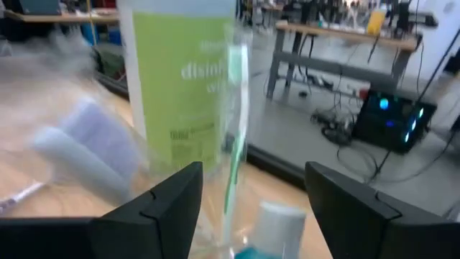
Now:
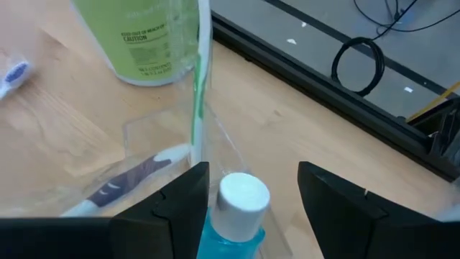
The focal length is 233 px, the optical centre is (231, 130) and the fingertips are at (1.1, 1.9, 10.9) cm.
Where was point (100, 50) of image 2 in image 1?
[145, 149]
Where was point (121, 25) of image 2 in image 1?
[172, 124]
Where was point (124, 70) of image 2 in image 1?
[160, 166]
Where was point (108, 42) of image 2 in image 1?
[156, 138]
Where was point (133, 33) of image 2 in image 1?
[179, 132]
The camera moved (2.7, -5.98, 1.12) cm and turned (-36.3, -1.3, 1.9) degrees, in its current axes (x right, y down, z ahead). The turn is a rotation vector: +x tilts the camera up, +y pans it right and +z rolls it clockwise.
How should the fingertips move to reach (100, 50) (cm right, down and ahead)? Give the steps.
Match in image 1: (145, 149)
Lens distortion: small
With the camera's turn undone = (145, 149) rotated by (36.3, 1.3, -1.9) degrees = (136, -9)
Shift in y = -9 - 50 = -59 px
Pixels from centre = -9 - 130 = -139 px
Depth = (focal length * move down - pixels from centre * move ahead) / shift = (233 * (-5.98) - (-139) * 1.12) / (-59) = (-1393.34 - (-155.68)) / (-59) = -1237.66 / (-59) = 21.0 cm
Right of the camera = (x - centre x) * depth / focal length = (100 - 231) * 21.0 / 233 = -11.8 cm
Down from the camera = (y - centre y) * depth / focal length = (50 - 130) * 21.0 / 233 = -7.2 cm
Offset = (right, down, depth) - fingertips = (-11.8, -7.2, 21.0) - (1.1, 1.9, 10.9) = (-12.9, -9.1, 10.1) cm
Is that point where the fingertips would close? no
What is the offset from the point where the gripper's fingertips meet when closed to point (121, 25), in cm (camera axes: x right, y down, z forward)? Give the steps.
Match in image 1: (172, 124)
Lens distortion: small
With the camera's turn undone = (172, 124) rotated by (36.3, 1.3, -1.9) degrees = (160, -47)
Shift in y = -47 - 25 = -72 px
Pixels from centre = -47 - 130 = -177 px
Depth = (focal length * move down - pixels from centre * move ahead) / shift = (233 * (-5.98) - (-177) * 1.12) / (-72) = (-1393.34 - (-198.24)) / (-72) = -1195.1 / (-72) = 16.6 cm
Right of the camera = (x - centre x) * depth / focal length = (121 - 231) * 16.6 / 233 = -7.8 cm
Down from the camera = (y - centre y) * depth / focal length = (25 - 130) * 16.6 / 233 = -7.5 cm
Offset = (right, down, depth) - fingertips = (-7.8, -7.5, 16.6) - (1.1, 1.9, 10.9) = (-8.9, -9.4, 5.7) cm
Is that point where the fingertips would close? no
